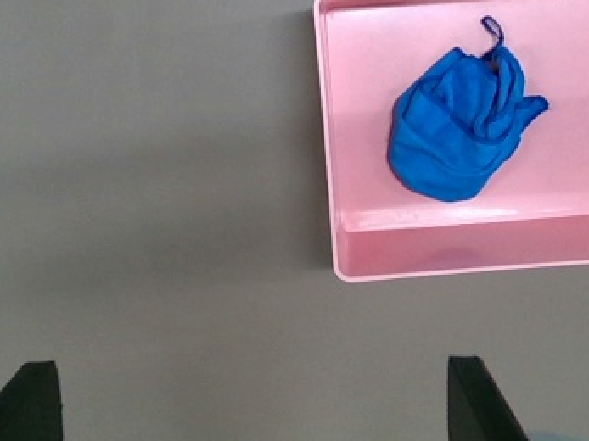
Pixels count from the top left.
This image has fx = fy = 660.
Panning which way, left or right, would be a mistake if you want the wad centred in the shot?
left
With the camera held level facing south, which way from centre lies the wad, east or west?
west
